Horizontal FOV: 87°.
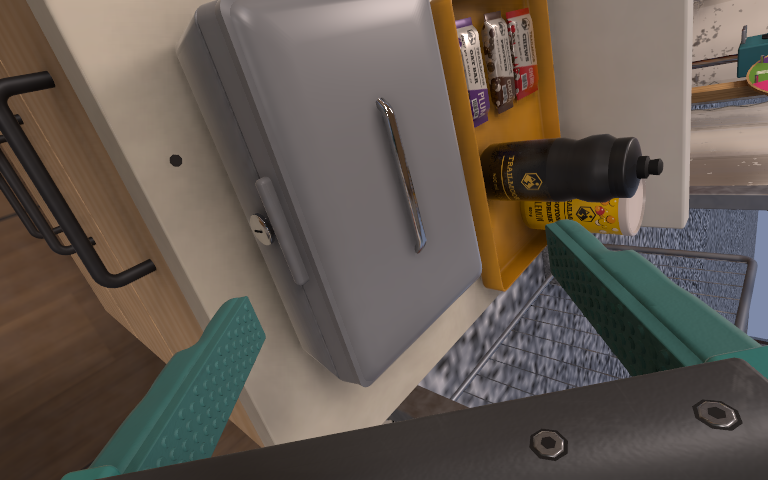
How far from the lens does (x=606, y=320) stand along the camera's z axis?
0.345ft

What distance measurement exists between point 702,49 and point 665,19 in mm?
3710

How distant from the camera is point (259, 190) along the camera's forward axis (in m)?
0.230

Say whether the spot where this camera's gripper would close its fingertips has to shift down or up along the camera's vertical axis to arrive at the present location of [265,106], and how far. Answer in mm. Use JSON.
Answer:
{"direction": "up", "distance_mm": 85}

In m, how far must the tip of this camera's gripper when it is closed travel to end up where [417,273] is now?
0.152

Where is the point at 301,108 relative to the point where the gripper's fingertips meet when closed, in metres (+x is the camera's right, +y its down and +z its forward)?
(-0.049, -0.087, 0.068)

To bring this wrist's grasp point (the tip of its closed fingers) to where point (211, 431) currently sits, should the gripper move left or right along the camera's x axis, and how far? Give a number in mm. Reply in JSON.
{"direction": "left", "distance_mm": 53}

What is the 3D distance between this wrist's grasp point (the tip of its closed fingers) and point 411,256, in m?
0.145

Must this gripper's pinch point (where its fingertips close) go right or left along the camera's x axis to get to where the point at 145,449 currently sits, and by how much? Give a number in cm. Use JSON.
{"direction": "left", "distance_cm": 5.9}

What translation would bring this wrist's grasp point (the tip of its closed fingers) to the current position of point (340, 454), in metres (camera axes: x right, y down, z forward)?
(-0.011, 0.015, -0.091)

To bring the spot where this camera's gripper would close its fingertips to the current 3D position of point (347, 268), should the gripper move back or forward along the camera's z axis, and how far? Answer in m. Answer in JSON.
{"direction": "forward", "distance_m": 0.101}

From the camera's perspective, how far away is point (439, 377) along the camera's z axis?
2123 mm

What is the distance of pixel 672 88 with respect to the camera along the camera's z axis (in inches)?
20.58

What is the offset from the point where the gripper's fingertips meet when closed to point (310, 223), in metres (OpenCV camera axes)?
(-0.047, -0.026, 0.082)

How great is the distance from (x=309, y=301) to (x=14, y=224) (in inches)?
37.00

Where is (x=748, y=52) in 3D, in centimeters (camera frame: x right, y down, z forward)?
(222.9, -114.7, 249.3)

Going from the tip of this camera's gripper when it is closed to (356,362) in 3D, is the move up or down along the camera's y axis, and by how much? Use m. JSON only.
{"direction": "down", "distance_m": 0.066}

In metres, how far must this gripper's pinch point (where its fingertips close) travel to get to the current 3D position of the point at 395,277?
0.134

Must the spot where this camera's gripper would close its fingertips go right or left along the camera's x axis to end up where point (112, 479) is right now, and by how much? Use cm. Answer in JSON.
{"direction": "left", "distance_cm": 5.0}

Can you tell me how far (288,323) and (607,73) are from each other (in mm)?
541
